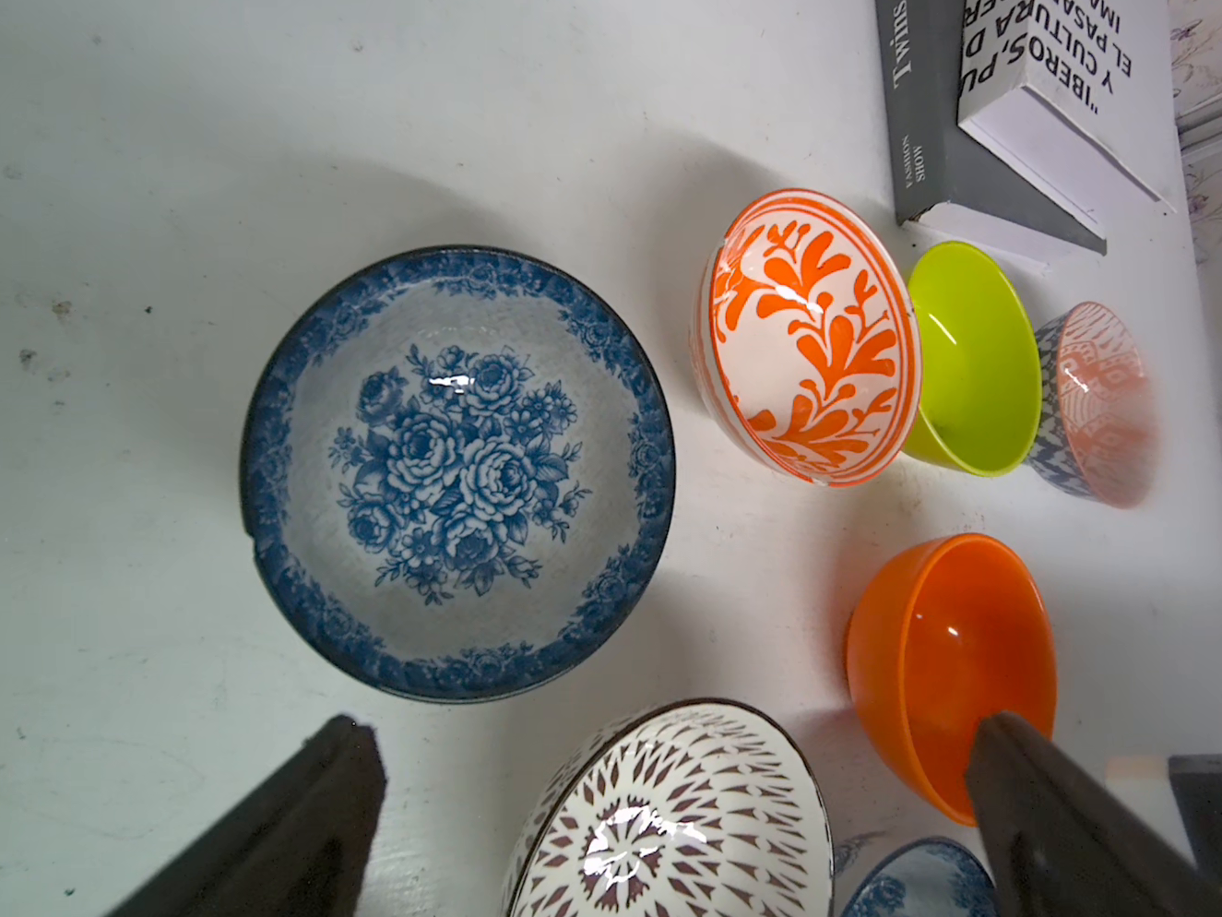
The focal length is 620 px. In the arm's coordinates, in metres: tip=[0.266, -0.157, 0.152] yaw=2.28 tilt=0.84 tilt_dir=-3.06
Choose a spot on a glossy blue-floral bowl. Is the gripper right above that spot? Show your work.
Glossy blue-floral bowl: pixel (460, 430)
Spot straight below the gripper: (481, 633)
Offset right in the picture ≈ -0.002 m
Offset up in the picture ≈ 0.060 m
Picture right, in the arm's axes = (cos(yaw), sin(yaw)) = (cos(2.28), sin(2.28)) = (-0.651, 0.759)
Picture up, in the arm's axes = (-sin(yaw), cos(yaw)) = (-0.759, -0.651)
Move = offset right × picture right + offset up × picture up = -0.002 × (-0.651, 0.759) + 0.060 × (-0.759, -0.651) = (-0.044, -0.041) m
Target = tip + move = (0.266, -0.157) + (-0.044, -0.041) = (0.222, -0.198) m
Length of the move = √((-0.044)² + (-0.041)²) = 0.060 m
Lined up (within 0.02 m)? 0.060 ≥ 0.02, so no
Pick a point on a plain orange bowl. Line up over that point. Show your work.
Plain orange bowl: pixel (952, 634)
Spot straight below the gripper: (481, 633)
Offset right in the picture ≈ 0.240 m
Offset up in the picture ≈ -0.026 m
Picture right, in the arm's axes = (cos(yaw), sin(yaw)) = (cos(2.28), sin(2.28)) = (-0.651, 0.759)
Picture up, in the arm's axes = (-sin(yaw), cos(yaw)) = (-0.759, -0.651)
Move = offset right × picture right + offset up × picture up = 0.240 × (-0.651, 0.759) + (-0.026) × (-0.759, -0.651) = (-0.137, 0.199) m
Target = tip + move = (0.266, -0.157) + (-0.137, 0.199) = (0.129, 0.042) m
Length of the move = √((-0.137)² + 0.199²) = 0.242 m
Already lined up (within 0.02 m)? 0.242 ≥ 0.02, so no
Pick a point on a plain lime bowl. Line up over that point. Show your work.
Plain lime bowl: pixel (977, 422)
Spot straight below the gripper: (481, 633)
Offset right in the picture ≈ 0.271 m
Offset up in the picture ≈ 0.077 m
Picture right, in the arm's axes = (cos(yaw), sin(yaw)) = (cos(2.28), sin(2.28)) = (-0.651, 0.759)
Picture up, in the arm's axes = (-sin(yaw), cos(yaw)) = (-0.759, -0.651)
Move = offset right × picture right + offset up × picture up = 0.271 × (-0.651, 0.759) + 0.077 × (-0.759, -0.651) = (-0.235, 0.156) m
Target = tip + move = (0.266, -0.157) + (-0.235, 0.156) = (0.031, -0.001) m
Length of the move = √((-0.235)² + 0.156²) = 0.282 m
Already lined up (within 0.02 m)? 0.282 ≥ 0.02, so no
